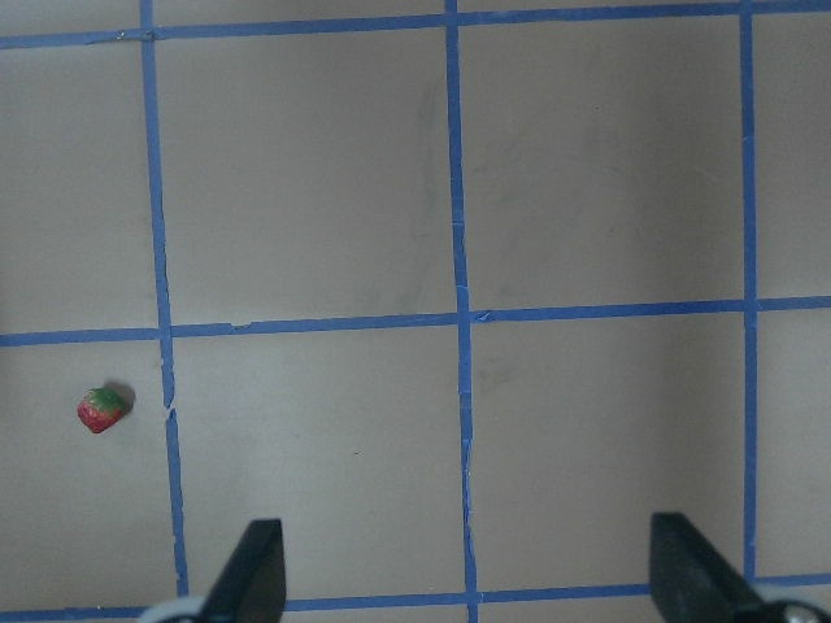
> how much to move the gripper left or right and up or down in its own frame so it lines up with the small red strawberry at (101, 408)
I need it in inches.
Left 10.3 inches, down 1.9 inches.
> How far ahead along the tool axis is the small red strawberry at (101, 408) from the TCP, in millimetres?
Approx. 301 millimetres.
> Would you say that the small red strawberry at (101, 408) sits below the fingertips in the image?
No.
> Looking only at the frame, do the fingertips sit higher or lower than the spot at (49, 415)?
Lower.
